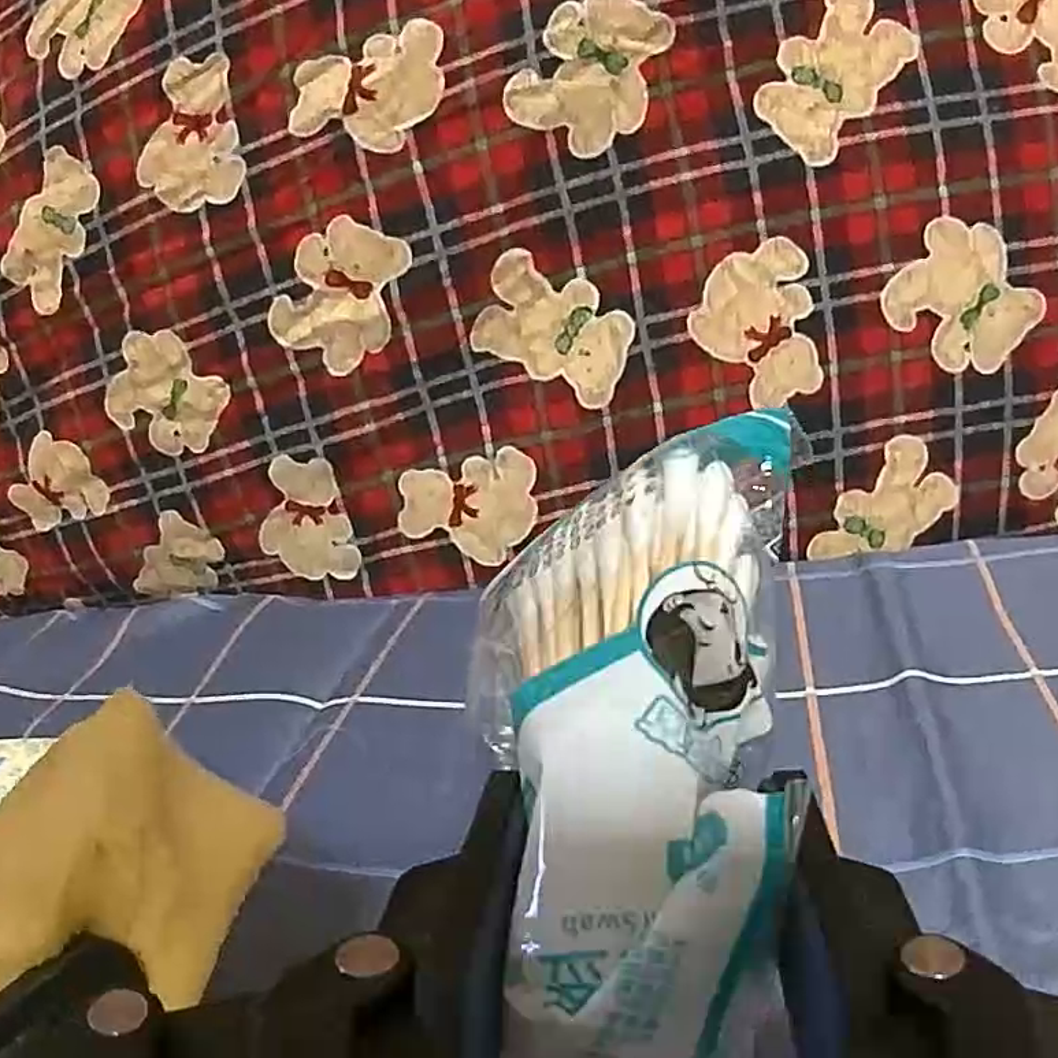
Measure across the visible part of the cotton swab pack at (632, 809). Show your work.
Actual size ~ 3.0 cm
Edges: (529, 810), (788, 809)
Apparent size = sqrt((788 - 529)**2 + (810 - 809)**2) = 259 px
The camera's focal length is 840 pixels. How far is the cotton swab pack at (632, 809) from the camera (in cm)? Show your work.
Distance = focal length * actual size / apparent size = 840 * 3.0 / 259 = 9.7 cm
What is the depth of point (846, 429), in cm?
37.5
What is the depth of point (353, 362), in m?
0.361
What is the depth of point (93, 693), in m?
0.349
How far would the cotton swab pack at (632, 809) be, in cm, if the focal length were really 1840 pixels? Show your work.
Distance = focal length * actual size / apparent size = 1840 * 3.0 / 259 = 21.3 cm
